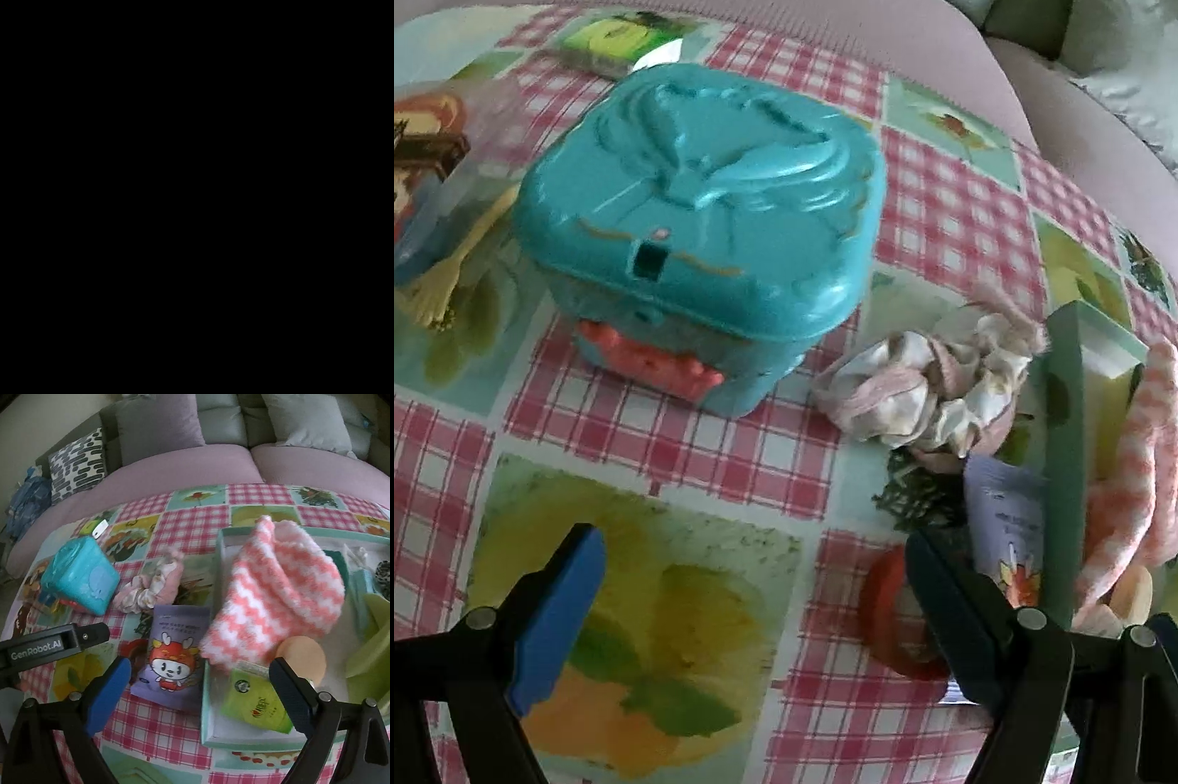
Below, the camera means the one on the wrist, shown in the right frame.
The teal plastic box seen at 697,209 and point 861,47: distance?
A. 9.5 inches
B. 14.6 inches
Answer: B
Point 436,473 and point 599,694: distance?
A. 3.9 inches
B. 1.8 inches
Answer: A
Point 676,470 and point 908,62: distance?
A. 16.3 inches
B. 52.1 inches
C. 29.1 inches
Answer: A
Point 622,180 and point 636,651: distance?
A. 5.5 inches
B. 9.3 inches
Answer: A
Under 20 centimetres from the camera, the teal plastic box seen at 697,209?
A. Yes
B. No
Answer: A
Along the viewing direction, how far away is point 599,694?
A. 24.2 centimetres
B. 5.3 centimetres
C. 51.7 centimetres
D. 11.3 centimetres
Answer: D
